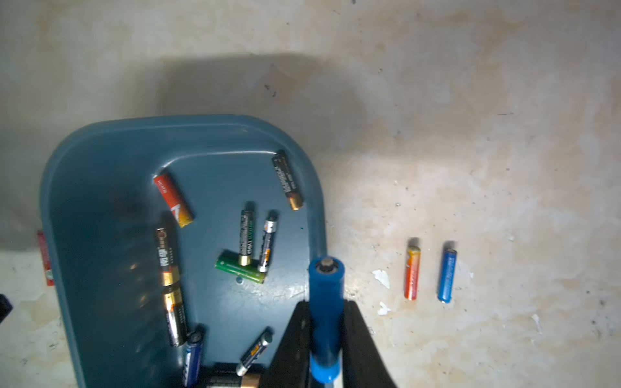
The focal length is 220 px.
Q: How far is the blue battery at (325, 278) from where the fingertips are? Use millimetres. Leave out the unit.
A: 28
